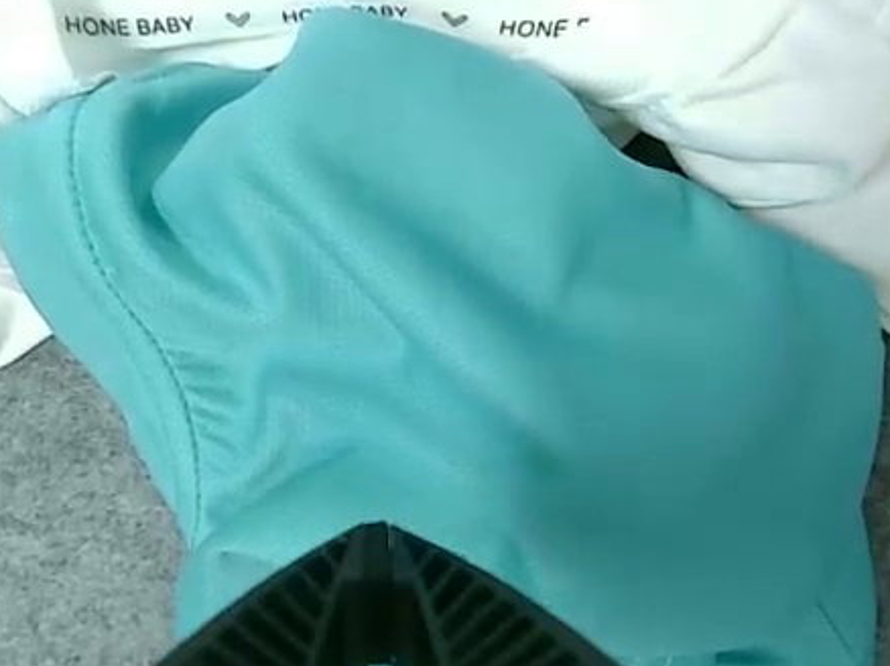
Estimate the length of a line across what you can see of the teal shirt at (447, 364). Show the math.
Physical size ≈ 18.4 cm
Edge pixels: (13, 264), (870, 463)
Apparent size = √((870 − 13)² + (463 − 264)²) = 880 px
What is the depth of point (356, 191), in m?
0.16
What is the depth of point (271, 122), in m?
0.16
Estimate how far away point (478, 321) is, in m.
0.16
